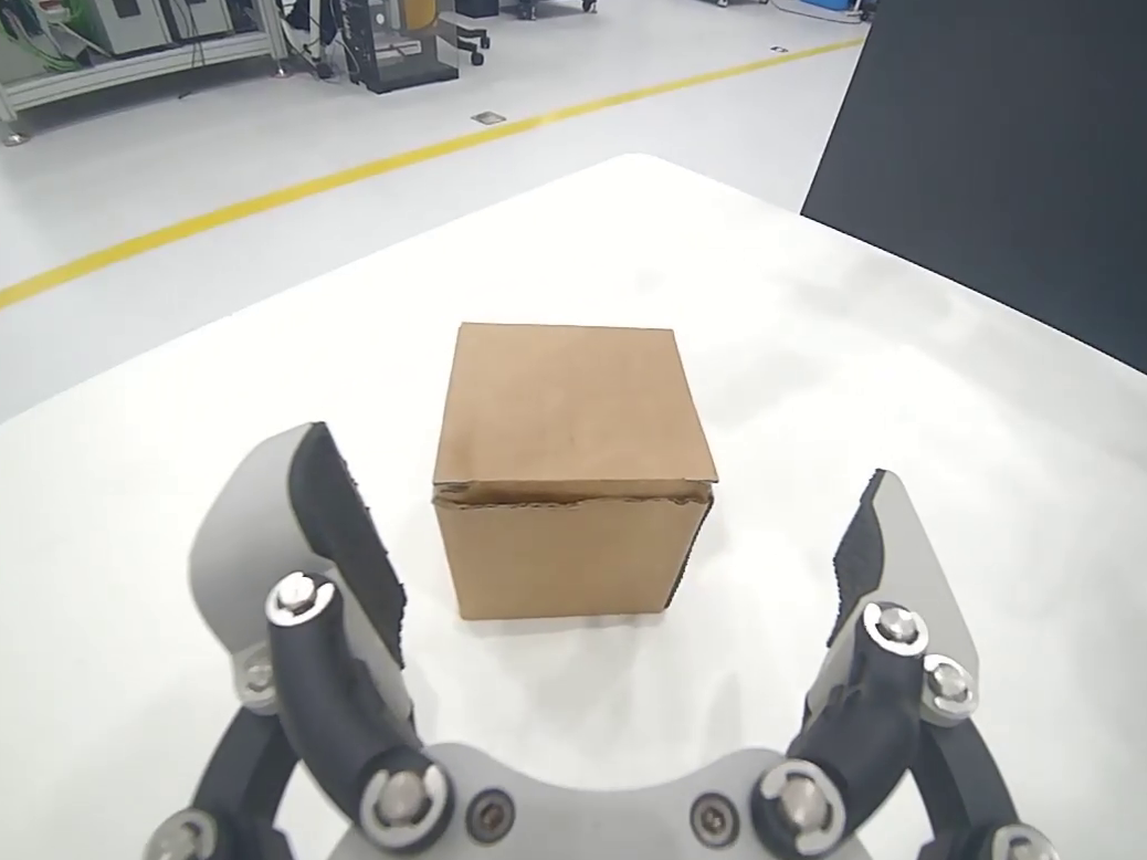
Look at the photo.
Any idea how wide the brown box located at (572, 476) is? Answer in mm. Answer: 78 mm
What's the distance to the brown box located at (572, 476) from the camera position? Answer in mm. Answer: 147 mm
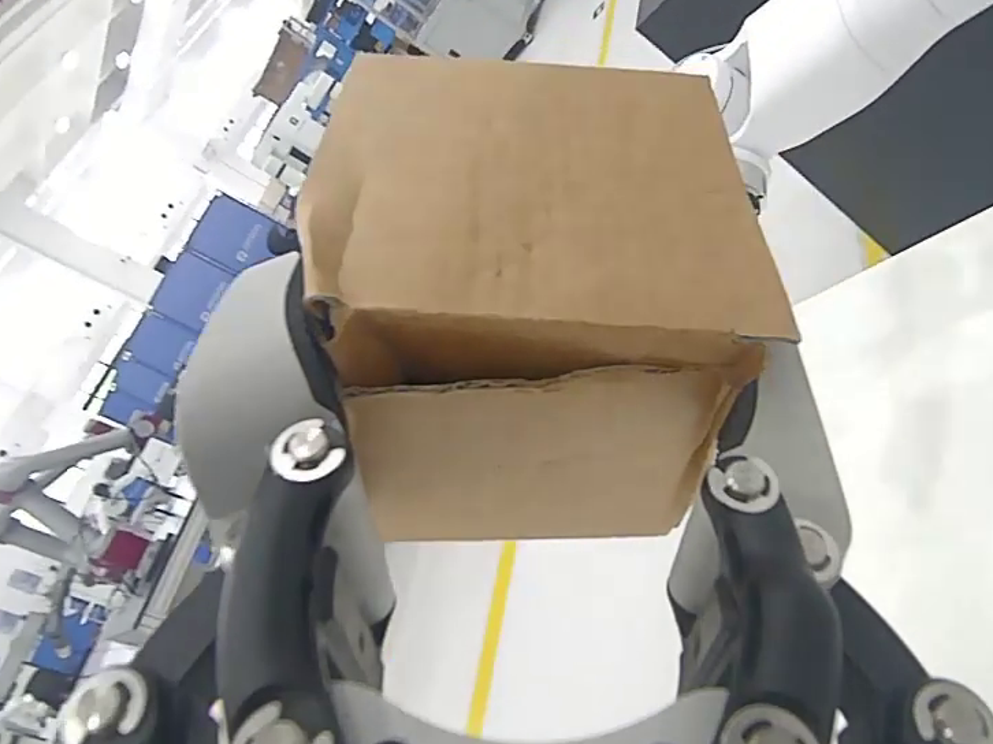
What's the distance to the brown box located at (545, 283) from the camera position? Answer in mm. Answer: 102 mm
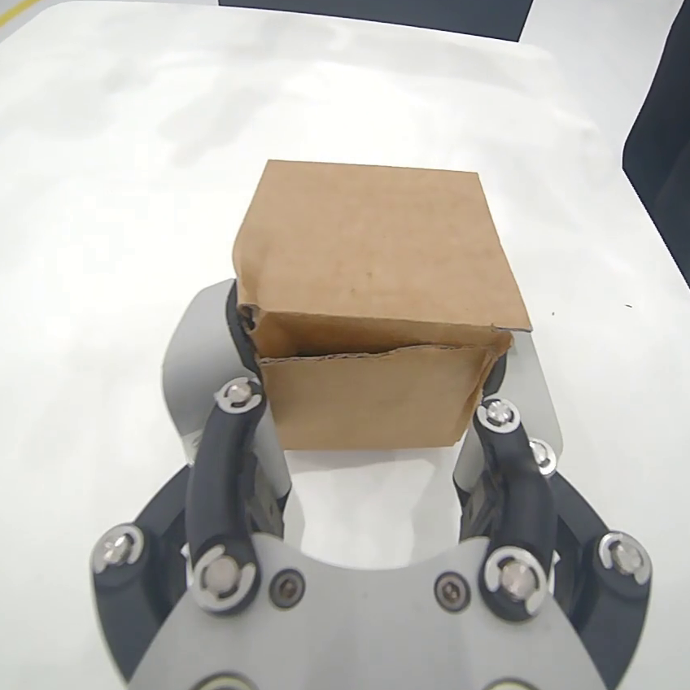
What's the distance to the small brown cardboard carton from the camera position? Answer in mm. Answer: 98 mm
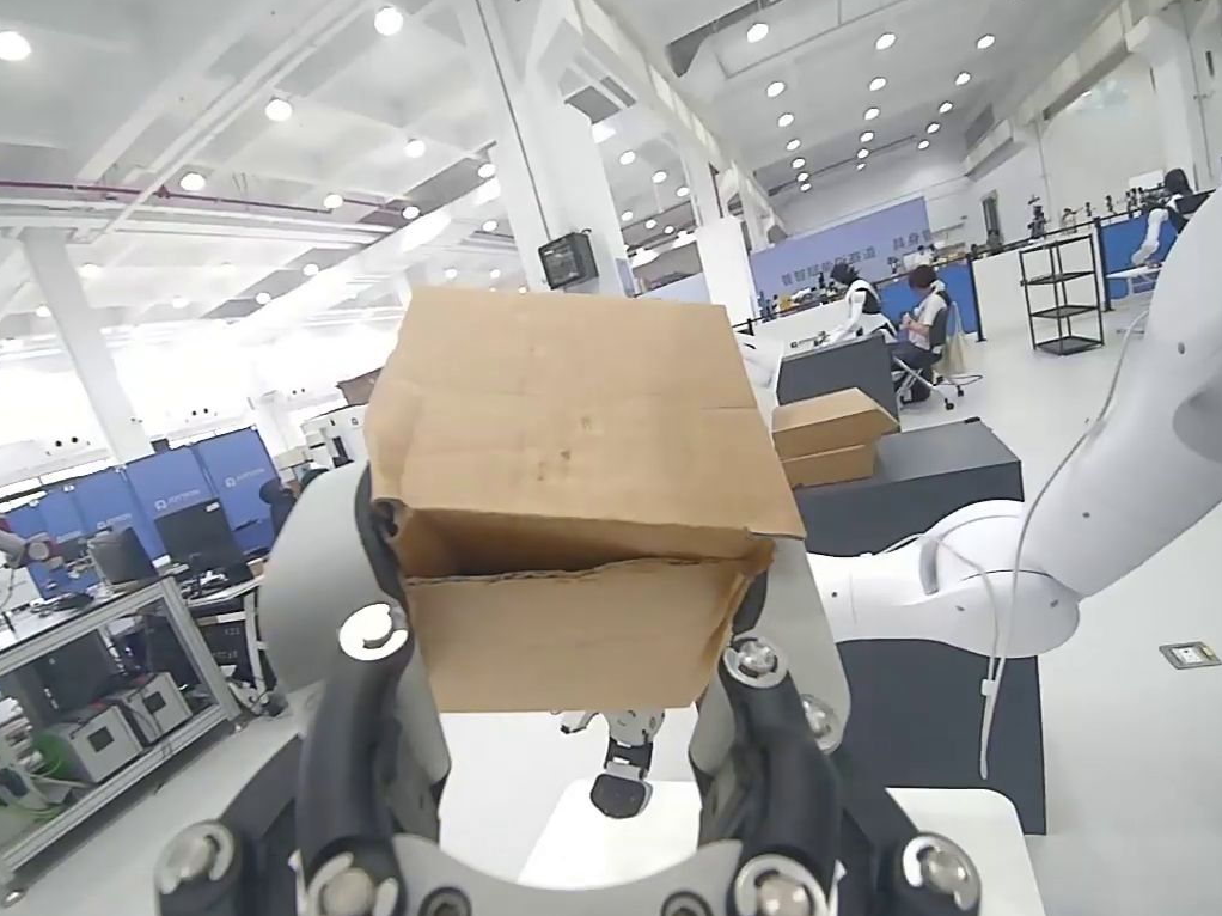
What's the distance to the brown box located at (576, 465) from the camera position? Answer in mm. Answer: 104 mm
